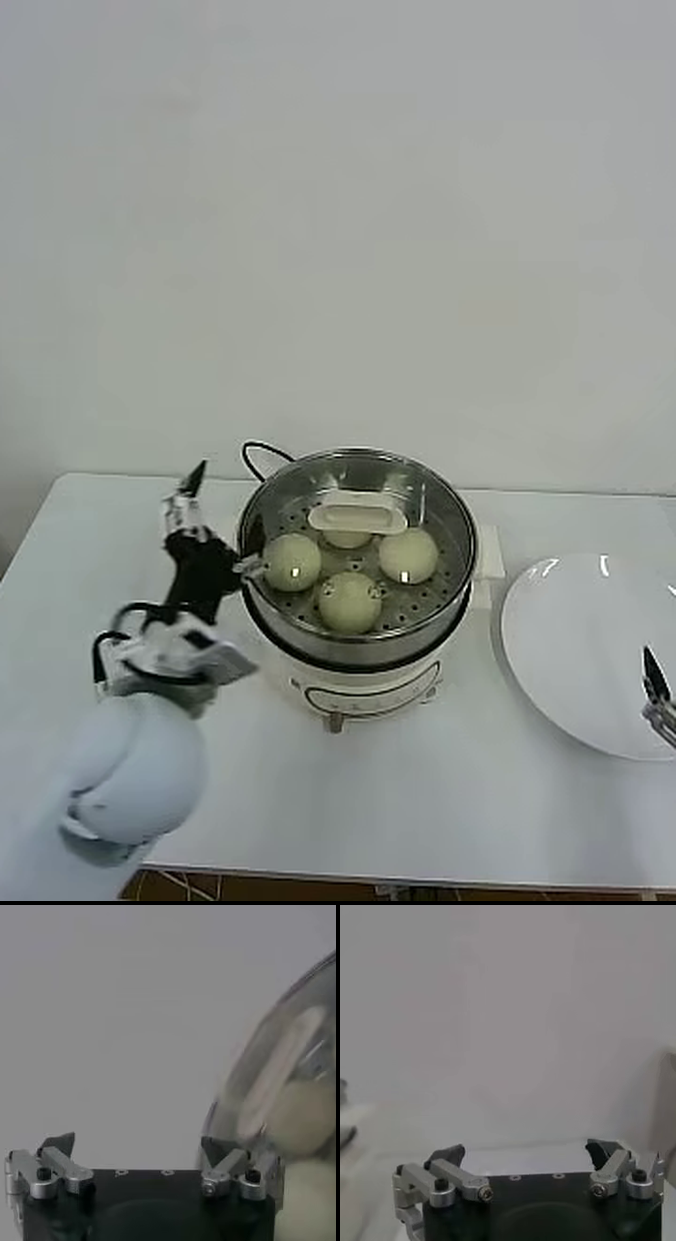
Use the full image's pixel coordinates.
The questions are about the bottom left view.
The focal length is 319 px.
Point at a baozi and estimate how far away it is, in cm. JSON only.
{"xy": [306, 1117], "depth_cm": 30.2}
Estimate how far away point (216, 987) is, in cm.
54.6
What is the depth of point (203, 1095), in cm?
54.9
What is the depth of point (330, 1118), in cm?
29.3
